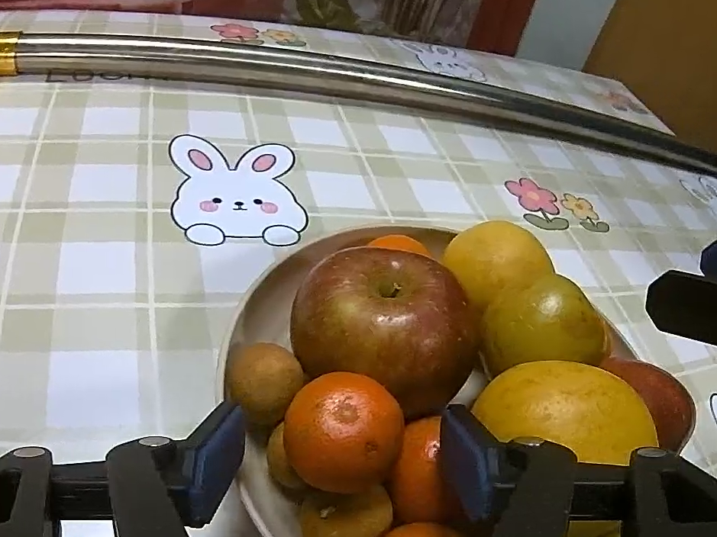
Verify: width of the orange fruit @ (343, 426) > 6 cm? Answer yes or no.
No.
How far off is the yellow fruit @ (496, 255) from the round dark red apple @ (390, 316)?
7.0 cm.
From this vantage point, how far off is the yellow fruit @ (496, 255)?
22.8 cm.
